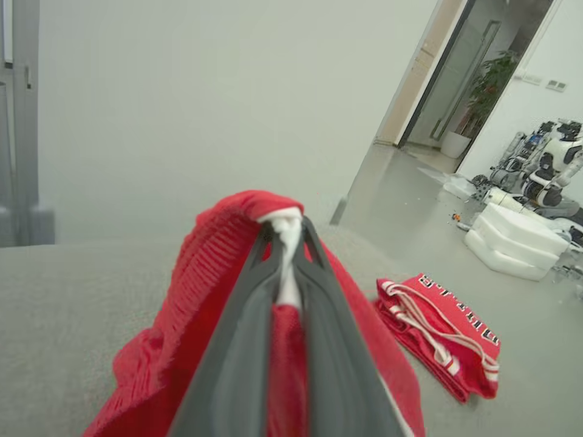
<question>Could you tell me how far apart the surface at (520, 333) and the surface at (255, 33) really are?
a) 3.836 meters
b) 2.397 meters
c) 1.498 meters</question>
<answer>c</answer>
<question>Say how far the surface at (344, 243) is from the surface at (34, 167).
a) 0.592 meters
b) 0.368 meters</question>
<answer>a</answer>
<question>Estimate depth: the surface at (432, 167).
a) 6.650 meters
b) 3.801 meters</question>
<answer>b</answer>
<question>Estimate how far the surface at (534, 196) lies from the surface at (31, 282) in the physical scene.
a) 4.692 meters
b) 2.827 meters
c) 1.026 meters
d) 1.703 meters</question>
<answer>b</answer>
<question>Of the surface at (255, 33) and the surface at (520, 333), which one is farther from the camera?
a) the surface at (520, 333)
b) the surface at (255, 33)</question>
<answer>a</answer>
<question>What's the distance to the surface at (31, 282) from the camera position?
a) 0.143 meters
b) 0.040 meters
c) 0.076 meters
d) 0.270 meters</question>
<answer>d</answer>
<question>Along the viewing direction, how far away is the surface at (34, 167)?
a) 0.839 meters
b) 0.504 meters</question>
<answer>b</answer>
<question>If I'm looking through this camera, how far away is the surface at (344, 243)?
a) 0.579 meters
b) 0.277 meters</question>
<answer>a</answer>
